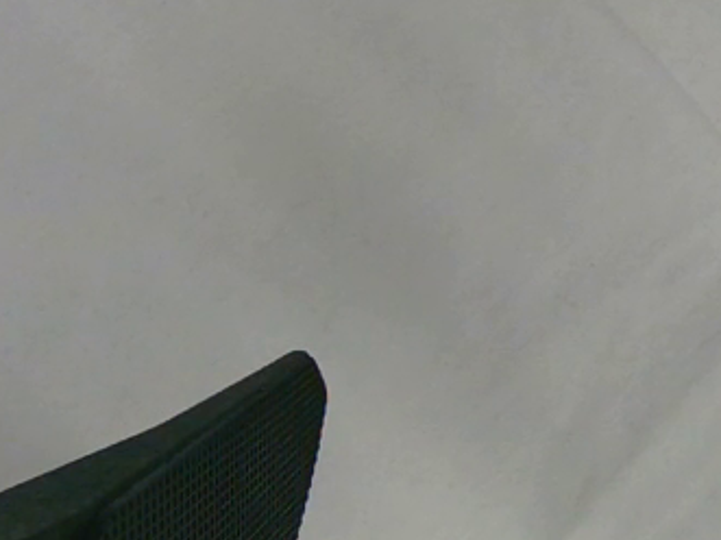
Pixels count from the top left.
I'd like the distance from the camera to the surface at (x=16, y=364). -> 291 millimetres.
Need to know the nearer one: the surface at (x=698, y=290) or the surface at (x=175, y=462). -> The surface at (x=175, y=462).
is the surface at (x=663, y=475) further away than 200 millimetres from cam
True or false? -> True.
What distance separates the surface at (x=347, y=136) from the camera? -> 301 millimetres.
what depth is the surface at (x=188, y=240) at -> 296 millimetres.
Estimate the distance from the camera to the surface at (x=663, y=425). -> 300 millimetres.
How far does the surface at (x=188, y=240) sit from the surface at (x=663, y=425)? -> 159 millimetres.
